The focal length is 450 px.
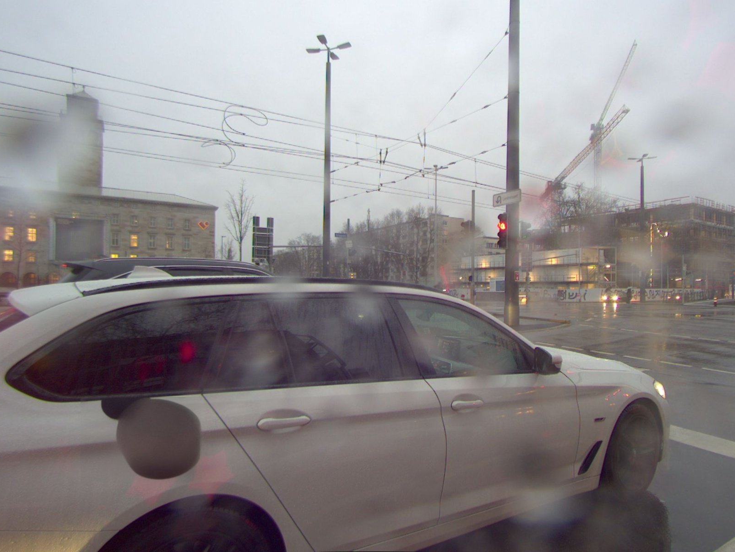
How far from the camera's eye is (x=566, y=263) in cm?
7625

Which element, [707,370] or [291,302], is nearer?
[291,302]

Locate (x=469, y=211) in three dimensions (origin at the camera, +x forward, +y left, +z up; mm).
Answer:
(16181, -3679, 2217)

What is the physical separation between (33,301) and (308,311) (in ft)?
3.56

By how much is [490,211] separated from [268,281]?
45.9ft

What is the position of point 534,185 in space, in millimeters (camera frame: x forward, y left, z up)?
(14227, -5287, 2745)

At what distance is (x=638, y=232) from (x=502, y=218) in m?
39.4

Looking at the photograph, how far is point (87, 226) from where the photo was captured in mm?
47483

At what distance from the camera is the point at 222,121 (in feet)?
6.80

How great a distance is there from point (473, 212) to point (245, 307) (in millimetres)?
13825

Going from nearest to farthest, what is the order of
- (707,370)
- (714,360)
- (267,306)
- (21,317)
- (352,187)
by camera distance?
1. (21,317)
2. (267,306)
3. (707,370)
4. (714,360)
5. (352,187)

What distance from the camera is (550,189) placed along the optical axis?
14167mm

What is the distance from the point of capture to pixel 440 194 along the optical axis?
15171 millimetres

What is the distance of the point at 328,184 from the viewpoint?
75.8 ft

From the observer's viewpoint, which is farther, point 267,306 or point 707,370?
point 707,370

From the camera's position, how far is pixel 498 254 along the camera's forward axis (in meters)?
14.8

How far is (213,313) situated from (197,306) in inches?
4.6

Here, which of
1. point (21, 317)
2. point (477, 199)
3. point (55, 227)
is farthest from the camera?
point (55, 227)

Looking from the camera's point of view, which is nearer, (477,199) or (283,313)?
(283,313)

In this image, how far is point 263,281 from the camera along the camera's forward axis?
6.92 feet

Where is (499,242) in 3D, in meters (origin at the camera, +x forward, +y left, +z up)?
(14.90, -4.36, 1.07)

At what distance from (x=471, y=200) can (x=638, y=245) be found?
130 ft

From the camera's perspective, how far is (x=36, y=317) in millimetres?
1656
